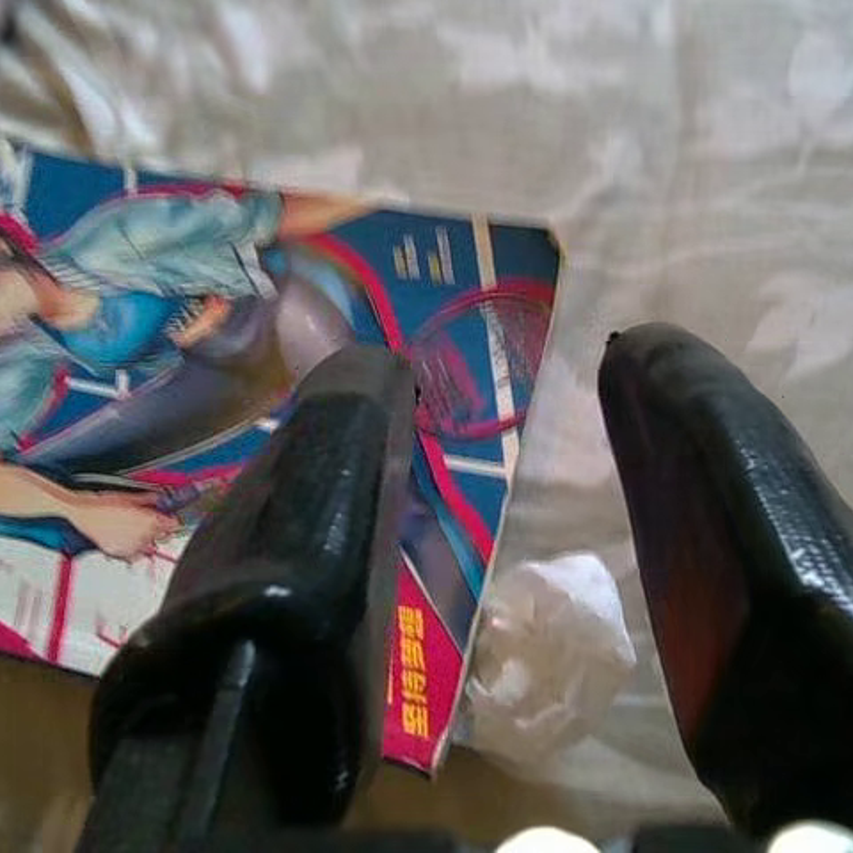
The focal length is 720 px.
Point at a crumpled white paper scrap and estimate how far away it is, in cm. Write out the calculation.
Position in the image: (546, 654)
Opposite edges: (474, 645), (628, 682)
Span in the image = √((628 − 474)² + (682 − 645)²) = 158 px
True span ≈ 3.6 cm
Distance from the camera = focal length × true span ÷ span in the image = 720 × 3.6 ÷ 158 = 16.4 cm
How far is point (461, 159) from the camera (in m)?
0.236
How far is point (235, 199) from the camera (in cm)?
21.7
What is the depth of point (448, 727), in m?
0.156
